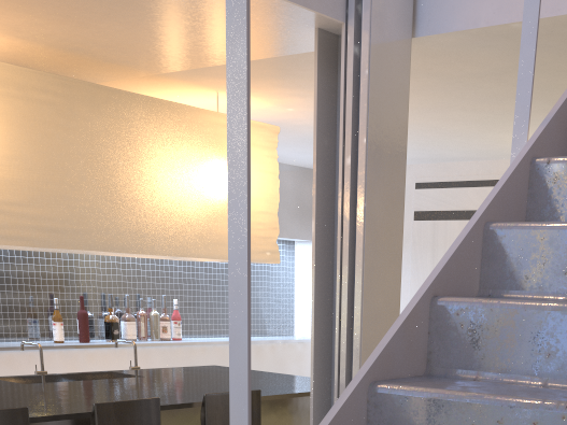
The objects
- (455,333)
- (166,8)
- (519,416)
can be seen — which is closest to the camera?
(519,416)

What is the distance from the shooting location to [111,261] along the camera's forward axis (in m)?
4.13

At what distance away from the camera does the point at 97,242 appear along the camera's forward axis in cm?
271

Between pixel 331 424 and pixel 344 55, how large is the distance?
1.47 metres

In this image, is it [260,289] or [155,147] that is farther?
[260,289]

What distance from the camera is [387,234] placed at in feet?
7.34

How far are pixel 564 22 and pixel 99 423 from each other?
1315 mm

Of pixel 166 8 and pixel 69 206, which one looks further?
pixel 69 206

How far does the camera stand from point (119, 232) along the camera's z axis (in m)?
2.77

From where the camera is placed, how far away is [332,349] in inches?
90.8

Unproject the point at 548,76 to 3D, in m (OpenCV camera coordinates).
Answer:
(0.70, -0.34, 2.61)

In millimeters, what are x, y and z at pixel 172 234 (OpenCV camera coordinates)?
(-329, 70, 2903)

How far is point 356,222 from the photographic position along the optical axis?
2.19 m

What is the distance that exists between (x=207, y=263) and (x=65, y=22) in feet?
7.16

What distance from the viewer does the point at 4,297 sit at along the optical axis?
3.76 m

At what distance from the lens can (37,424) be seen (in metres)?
2.30

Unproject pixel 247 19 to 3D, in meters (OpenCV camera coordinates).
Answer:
(-0.02, -0.14, 0.83)

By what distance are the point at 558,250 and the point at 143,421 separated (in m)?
1.35

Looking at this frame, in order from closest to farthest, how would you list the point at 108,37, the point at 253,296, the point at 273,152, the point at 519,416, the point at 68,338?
the point at 519,416
the point at 108,37
the point at 273,152
the point at 68,338
the point at 253,296

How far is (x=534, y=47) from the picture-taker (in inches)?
51.0

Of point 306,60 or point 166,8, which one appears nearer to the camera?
point 166,8

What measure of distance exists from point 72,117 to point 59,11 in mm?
401

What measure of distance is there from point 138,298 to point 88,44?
5.77ft
